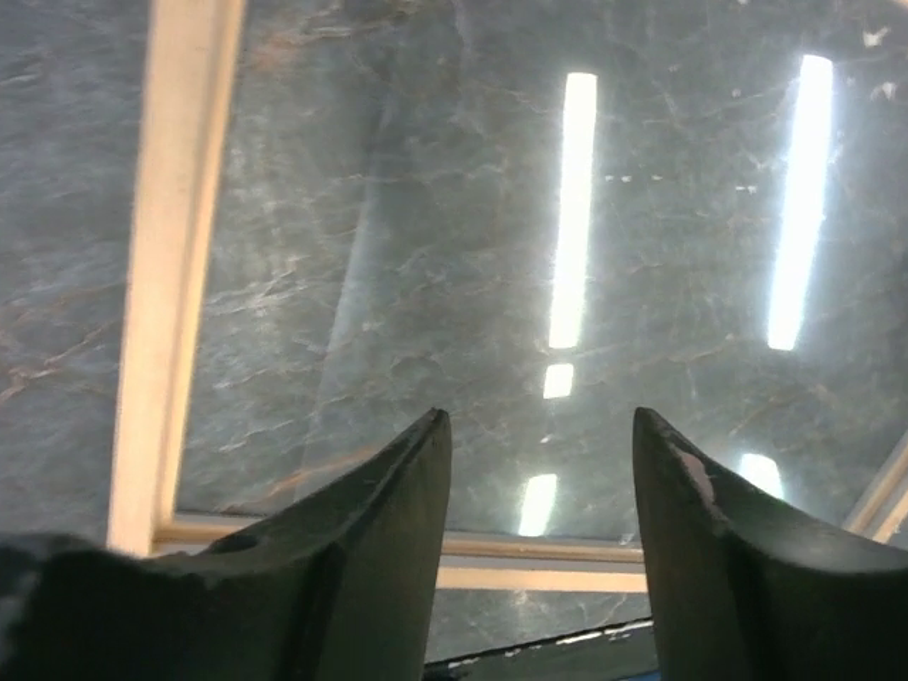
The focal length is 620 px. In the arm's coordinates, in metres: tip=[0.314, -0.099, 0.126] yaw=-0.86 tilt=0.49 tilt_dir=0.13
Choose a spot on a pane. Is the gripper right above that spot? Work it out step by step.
Pane: pixel (406, 301)
Where the gripper would land: (461, 261)
Error right in the picture ≈ -0.024 m
Error up in the picture ≈ -0.015 m
Picture right, in the arm's axes = (cos(yaw), sin(yaw)) = (cos(-0.86), sin(-0.86)) = (0.652, -0.758)
Picture up, in the arm's axes = (-sin(yaw), cos(yaw)) = (0.758, 0.652)
Move = error right × picture right + error up × picture up = -0.024 × (0.652, -0.758) + (-0.015) × (0.758, 0.652) = (-0.027, 0.008) m
Target = tip + move = (0.314, -0.099) + (-0.027, 0.008) = (0.287, -0.091) m
Distance to move = √((-0.027)² + 0.008²) = 0.028 m
Lined up (within 0.02 m)? 0.028 ≥ 0.02, so no
